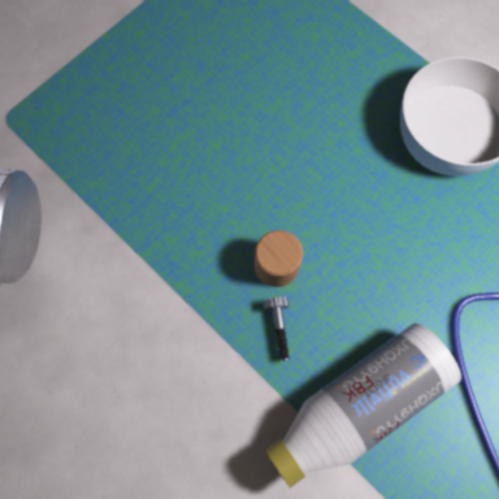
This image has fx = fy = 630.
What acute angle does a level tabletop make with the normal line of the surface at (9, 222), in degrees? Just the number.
0
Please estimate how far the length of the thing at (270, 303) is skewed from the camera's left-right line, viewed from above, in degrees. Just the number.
82
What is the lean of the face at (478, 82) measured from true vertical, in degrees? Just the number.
14
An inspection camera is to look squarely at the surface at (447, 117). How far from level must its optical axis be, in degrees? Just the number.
90
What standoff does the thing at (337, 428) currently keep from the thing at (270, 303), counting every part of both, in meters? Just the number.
0.033
